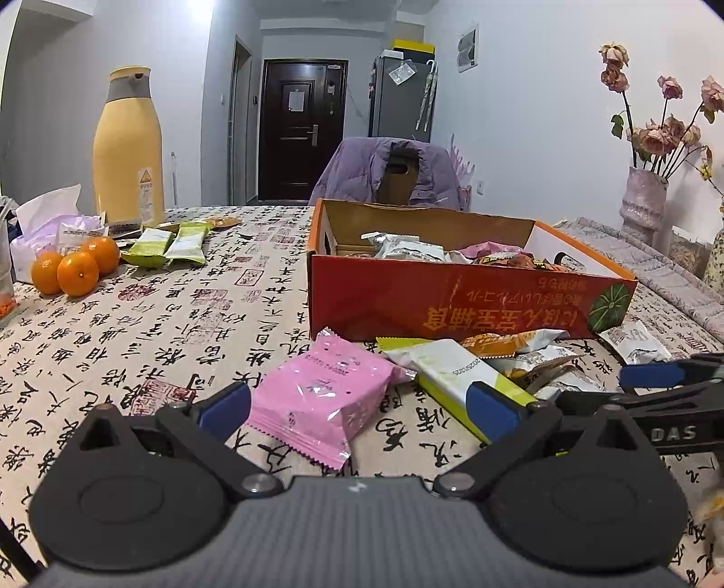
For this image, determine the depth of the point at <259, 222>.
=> 1.9 feet
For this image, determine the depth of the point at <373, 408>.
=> 0.6 feet
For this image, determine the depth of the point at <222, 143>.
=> 9.3 feet
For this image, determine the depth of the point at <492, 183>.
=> 5.7 feet
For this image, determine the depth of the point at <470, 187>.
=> 6.7 feet
